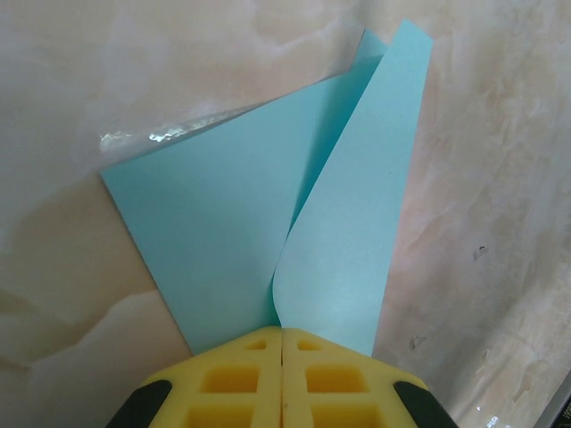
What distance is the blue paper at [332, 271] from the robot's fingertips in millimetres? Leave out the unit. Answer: 24
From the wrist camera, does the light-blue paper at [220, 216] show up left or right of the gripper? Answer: left
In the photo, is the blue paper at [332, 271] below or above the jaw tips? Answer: above
